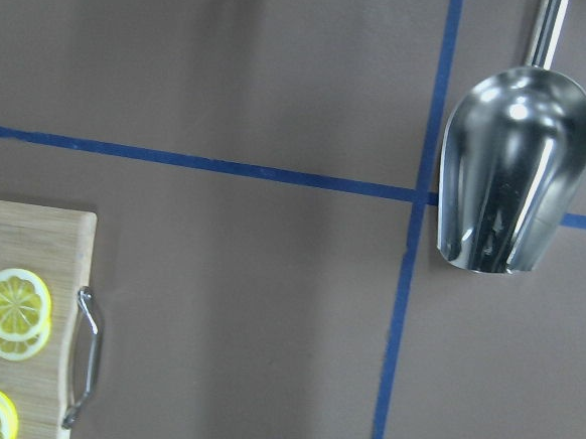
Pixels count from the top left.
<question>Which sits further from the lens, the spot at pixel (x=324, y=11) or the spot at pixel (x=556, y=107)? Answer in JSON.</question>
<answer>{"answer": "spot at pixel (x=324, y=11)"}</answer>
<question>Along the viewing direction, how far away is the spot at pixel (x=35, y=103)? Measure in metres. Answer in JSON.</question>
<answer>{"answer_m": 0.400}</answer>
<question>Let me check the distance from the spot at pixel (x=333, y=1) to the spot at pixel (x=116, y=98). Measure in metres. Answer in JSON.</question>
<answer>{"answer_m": 0.196}</answer>
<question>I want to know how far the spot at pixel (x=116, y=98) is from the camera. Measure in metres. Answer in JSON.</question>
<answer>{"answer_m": 0.391}</answer>
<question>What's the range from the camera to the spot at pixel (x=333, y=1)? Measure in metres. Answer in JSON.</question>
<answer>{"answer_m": 0.367}</answer>
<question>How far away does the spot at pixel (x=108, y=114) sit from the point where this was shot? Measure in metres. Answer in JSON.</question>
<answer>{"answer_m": 0.392}</answer>
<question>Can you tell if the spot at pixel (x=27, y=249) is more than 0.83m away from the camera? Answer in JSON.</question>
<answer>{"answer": false}</answer>
